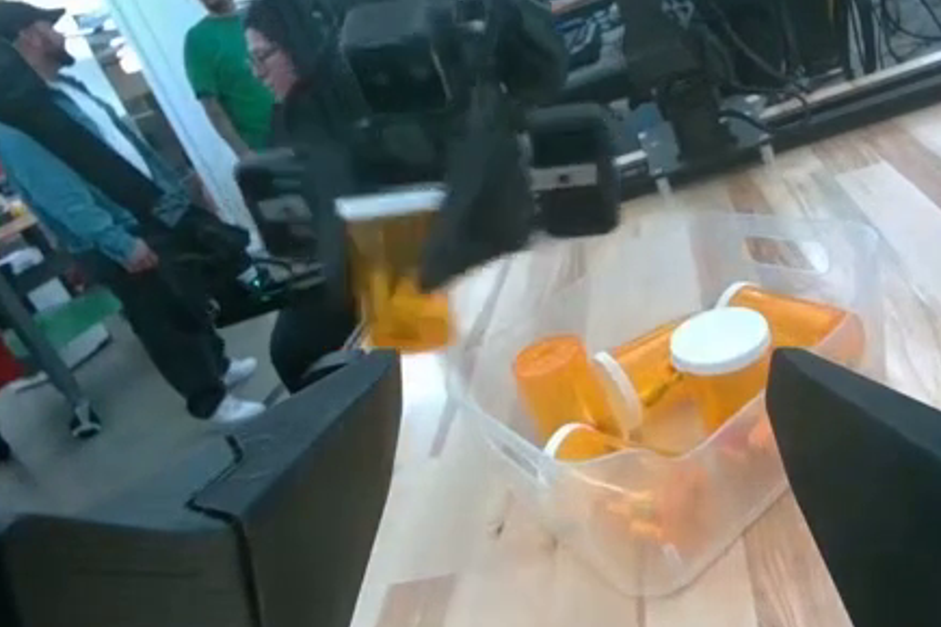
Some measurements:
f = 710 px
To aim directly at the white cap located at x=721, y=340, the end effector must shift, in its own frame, down.
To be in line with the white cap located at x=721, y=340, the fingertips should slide 7.7 cm right.
